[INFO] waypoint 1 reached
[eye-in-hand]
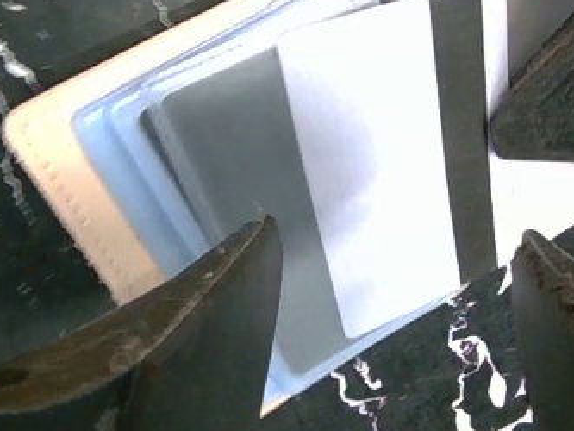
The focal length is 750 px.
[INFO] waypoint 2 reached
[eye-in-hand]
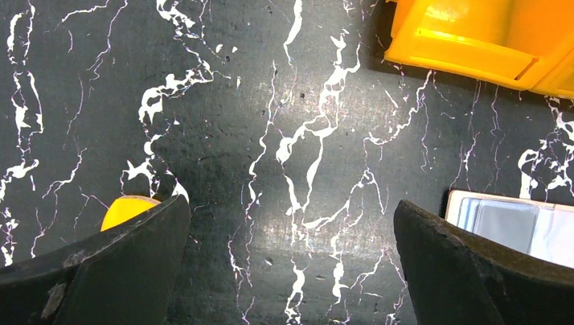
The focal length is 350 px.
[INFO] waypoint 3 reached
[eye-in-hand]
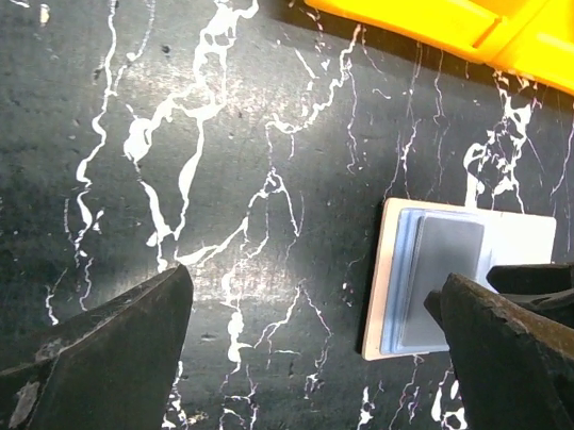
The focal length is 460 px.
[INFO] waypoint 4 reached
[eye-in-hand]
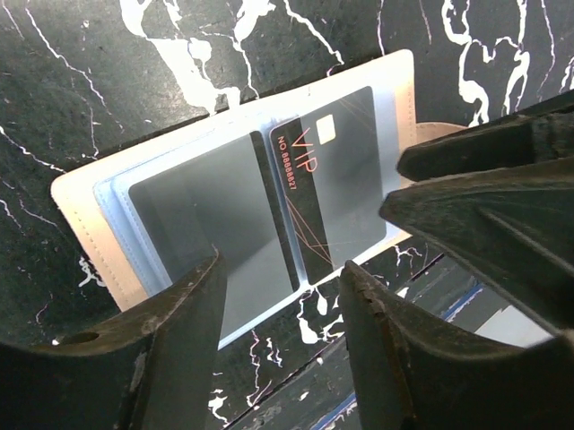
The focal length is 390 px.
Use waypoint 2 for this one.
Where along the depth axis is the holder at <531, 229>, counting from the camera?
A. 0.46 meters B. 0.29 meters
B. 0.29 meters
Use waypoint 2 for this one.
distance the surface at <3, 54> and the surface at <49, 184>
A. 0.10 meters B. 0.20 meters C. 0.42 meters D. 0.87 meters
A. 0.10 meters
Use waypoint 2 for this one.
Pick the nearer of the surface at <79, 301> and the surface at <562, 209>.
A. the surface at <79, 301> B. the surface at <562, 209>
A. the surface at <79, 301>
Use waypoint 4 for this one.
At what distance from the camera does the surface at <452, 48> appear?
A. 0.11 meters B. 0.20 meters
B. 0.20 meters
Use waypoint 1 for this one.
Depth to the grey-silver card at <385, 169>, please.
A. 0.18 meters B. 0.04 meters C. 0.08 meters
A. 0.18 meters
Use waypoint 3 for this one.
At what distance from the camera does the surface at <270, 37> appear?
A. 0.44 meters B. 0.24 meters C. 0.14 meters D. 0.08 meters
B. 0.24 meters
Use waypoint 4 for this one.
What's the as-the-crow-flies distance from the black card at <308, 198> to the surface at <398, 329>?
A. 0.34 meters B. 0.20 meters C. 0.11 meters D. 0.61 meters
C. 0.11 meters
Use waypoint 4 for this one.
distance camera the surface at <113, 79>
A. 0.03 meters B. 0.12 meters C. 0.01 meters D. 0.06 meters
B. 0.12 meters
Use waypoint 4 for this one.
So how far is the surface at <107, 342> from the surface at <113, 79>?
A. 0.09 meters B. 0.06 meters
A. 0.09 meters
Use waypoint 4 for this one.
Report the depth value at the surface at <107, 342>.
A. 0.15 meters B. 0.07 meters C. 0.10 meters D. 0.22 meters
B. 0.07 meters
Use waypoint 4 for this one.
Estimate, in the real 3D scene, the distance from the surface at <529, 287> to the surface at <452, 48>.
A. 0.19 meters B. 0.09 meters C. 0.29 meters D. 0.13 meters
D. 0.13 meters
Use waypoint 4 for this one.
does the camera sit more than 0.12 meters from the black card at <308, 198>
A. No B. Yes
B. Yes
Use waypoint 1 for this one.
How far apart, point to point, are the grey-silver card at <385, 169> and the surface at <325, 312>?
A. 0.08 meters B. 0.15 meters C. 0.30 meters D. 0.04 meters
D. 0.04 meters
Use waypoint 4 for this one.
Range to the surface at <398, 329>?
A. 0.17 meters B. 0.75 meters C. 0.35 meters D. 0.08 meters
D. 0.08 meters
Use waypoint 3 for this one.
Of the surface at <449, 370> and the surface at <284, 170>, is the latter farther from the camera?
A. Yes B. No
B. No
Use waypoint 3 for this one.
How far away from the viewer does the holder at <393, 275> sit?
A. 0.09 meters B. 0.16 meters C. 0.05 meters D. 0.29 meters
D. 0.29 meters
